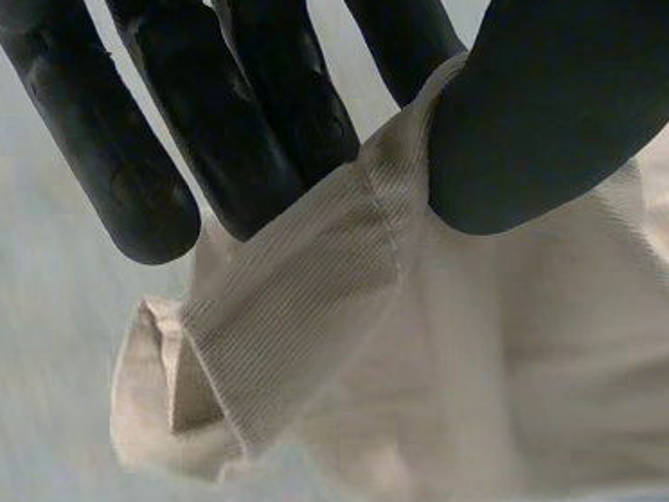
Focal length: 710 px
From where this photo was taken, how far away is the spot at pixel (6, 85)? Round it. Its depth is about 66 cm.
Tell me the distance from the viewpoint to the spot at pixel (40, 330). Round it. Depth: 65 cm.
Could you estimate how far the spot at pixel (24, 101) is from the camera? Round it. Close to 66 cm.
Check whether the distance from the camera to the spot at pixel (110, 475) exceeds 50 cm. yes
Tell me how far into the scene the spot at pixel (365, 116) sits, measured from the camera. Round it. About 73 cm from the camera.
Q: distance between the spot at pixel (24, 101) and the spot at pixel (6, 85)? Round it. I'd say 2 cm.
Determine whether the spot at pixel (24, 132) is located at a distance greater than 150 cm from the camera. no
